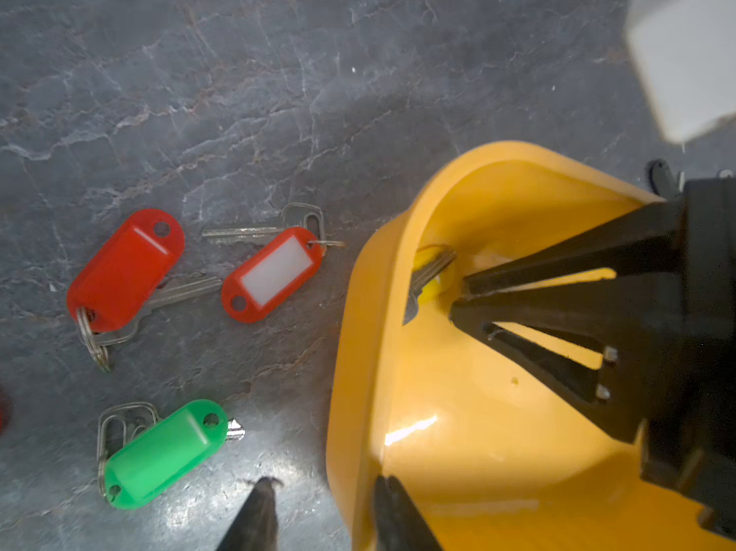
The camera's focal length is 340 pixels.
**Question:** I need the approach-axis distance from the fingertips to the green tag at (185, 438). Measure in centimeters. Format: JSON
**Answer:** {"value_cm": 3.3}

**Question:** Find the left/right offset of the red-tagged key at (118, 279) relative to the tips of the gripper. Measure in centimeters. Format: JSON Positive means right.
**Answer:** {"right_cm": -7.6}

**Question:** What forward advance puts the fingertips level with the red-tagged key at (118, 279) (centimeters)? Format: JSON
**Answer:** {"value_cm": 5.2}

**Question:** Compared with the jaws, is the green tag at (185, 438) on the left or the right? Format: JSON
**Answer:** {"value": "left"}

